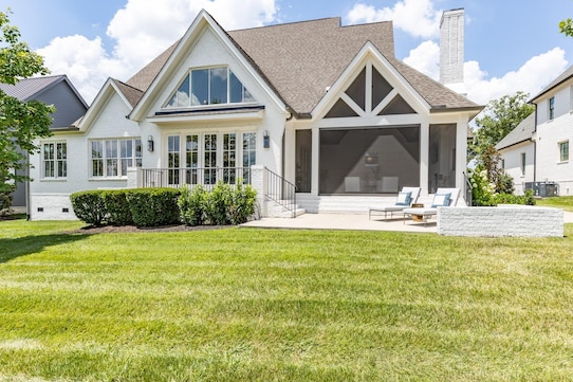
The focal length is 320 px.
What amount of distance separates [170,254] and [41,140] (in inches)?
507

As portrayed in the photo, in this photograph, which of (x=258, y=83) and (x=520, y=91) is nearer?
(x=258, y=83)

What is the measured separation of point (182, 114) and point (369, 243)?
916 cm

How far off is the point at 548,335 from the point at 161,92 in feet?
45.9

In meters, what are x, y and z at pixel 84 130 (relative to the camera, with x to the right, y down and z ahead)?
(-8.87, -2.66, 14.52)

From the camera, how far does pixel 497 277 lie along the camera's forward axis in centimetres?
448

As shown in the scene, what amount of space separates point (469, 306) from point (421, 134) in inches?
367

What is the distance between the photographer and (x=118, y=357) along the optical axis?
9.36 feet

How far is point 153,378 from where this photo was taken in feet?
8.36

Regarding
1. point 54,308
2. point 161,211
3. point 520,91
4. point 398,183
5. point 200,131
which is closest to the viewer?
point 54,308

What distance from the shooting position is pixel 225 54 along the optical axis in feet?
41.5

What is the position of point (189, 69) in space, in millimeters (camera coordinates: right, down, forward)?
(-3866, -4910, 13086)

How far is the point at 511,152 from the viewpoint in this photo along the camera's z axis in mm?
29323

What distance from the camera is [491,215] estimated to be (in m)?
7.22

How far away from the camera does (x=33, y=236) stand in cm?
969

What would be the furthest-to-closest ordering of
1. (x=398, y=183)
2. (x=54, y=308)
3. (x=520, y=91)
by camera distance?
(x=520, y=91) → (x=398, y=183) → (x=54, y=308)

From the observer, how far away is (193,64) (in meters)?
13.0

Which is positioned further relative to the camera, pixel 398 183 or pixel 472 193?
pixel 398 183

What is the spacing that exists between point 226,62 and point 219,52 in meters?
0.53

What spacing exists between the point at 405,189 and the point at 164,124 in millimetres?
9930

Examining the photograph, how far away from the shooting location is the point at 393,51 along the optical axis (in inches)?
615

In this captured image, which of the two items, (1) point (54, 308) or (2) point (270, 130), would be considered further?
(2) point (270, 130)

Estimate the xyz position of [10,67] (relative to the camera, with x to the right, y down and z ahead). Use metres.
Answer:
(-6.71, -3.02, 8.15)
